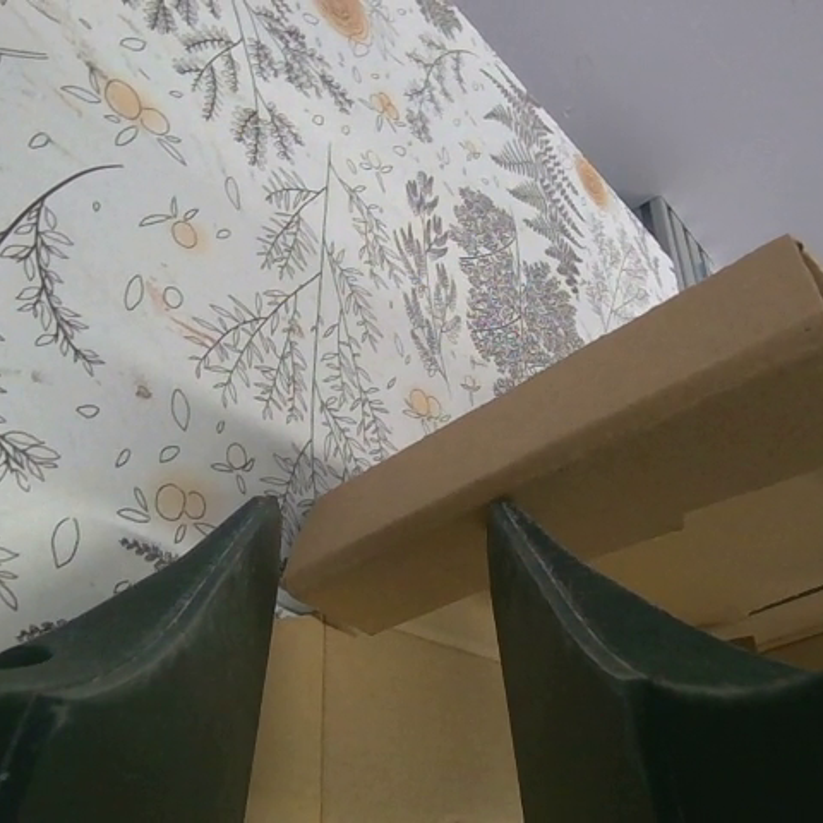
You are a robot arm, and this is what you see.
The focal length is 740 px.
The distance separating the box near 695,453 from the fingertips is 6.0 centimeters.
